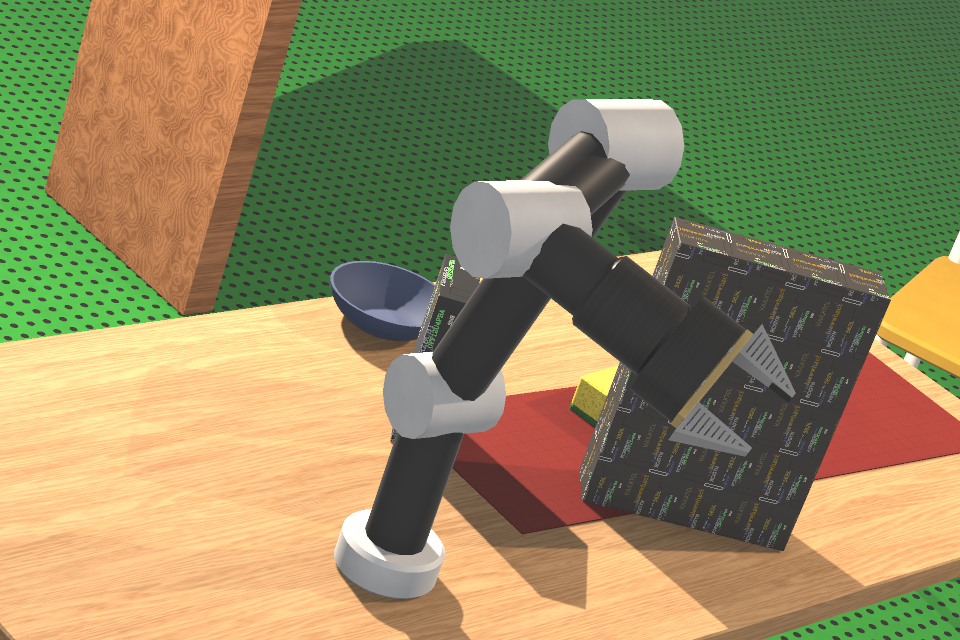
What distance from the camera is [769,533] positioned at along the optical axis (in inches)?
93.31

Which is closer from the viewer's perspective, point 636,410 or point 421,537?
point 421,537

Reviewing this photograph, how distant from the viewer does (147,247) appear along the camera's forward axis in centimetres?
436.8

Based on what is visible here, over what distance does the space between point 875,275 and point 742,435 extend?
0.634 ft

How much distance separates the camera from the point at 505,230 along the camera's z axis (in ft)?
5.748

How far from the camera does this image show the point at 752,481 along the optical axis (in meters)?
2.343

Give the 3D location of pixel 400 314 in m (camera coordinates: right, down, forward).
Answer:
(-0.082, -0.006, 2.568)

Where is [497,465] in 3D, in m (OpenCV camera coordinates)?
(0.017, 0.139, 2.360)

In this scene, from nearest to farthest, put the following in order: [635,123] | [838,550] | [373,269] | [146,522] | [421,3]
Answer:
[635,123] → [146,522] → [838,550] → [373,269] → [421,3]

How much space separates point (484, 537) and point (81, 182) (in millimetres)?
2401

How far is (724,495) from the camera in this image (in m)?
2.349

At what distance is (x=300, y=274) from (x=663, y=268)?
238.6 cm

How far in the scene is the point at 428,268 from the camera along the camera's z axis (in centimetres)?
478.2

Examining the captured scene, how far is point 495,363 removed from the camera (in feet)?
6.594

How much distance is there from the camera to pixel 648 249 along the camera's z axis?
16.984 feet

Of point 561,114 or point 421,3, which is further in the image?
point 421,3

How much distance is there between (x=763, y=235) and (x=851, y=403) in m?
2.741
